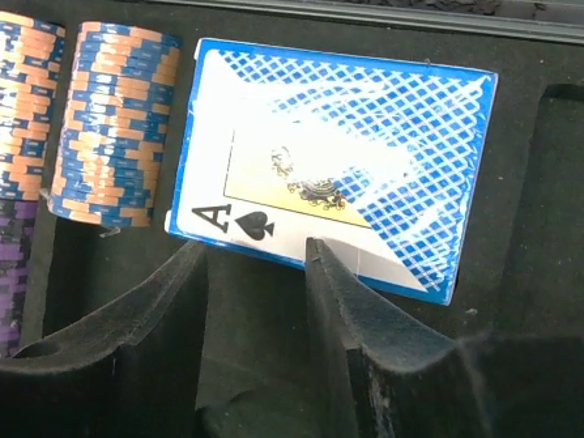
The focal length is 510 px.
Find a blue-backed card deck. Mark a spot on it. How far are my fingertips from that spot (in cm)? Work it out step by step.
Where the fingertips would meet: pixel (255, 254), depth ≈ 14.9 cm
Blue-backed card deck: pixel (340, 149), depth ≈ 14.9 cm
Ahead = object depth − fingertip depth = 14.9 − 14.9 = 0.0 cm
Right of the fingertips ≈ 2.5 cm
Down from the fingertips ≈ -3.0 cm
Total distance = √(ahead² + right² + down²) = √(0.0² + 2.5² + (-3.0)²) = 3.9 cm
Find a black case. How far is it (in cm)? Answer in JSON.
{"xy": [578, 235], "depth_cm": 15.6}
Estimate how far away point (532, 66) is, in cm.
14.0
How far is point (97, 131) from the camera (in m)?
0.168
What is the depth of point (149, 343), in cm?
8.3
